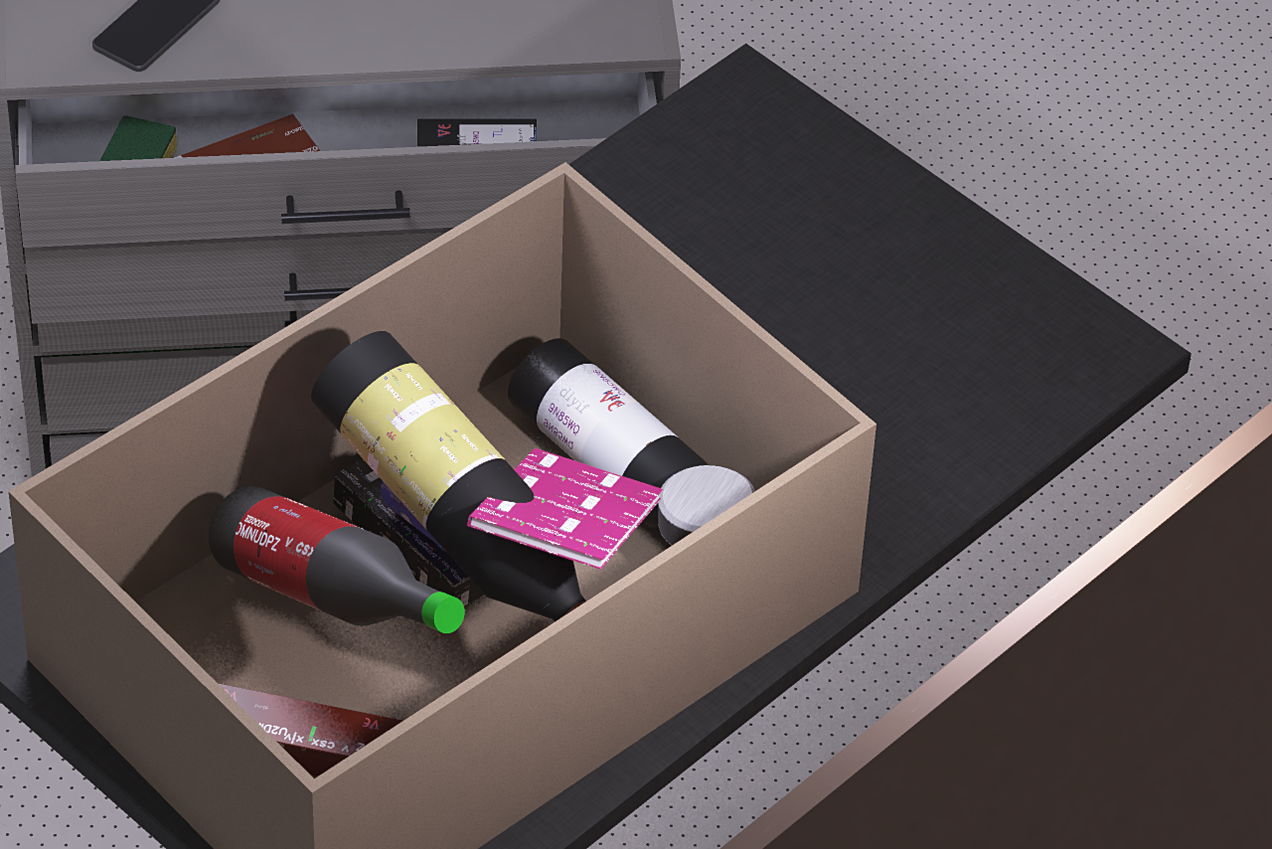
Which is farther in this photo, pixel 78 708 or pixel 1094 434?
pixel 1094 434

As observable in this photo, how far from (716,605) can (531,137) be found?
3.627ft

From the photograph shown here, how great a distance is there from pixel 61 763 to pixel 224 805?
1333 millimetres

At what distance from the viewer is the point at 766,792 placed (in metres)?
4.874

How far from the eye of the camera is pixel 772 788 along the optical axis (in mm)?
4878

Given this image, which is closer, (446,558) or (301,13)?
(446,558)

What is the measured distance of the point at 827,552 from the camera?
376.2 cm

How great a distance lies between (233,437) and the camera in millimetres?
3764

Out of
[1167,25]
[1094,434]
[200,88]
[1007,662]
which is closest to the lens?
[1007,662]

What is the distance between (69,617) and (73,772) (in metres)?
1.253

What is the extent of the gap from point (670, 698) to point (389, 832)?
314 mm

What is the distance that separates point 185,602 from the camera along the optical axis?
150.07 inches

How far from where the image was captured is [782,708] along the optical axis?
4954mm

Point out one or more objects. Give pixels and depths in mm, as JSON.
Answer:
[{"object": "book", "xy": [569, 509], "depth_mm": 3645}]

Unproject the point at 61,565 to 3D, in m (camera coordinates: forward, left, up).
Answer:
(3.594, 0.469, -0.115)

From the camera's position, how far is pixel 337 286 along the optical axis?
4747 mm

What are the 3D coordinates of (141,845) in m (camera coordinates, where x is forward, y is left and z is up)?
(4.800, 0.539, -0.459)

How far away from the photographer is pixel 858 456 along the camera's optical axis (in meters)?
3.696
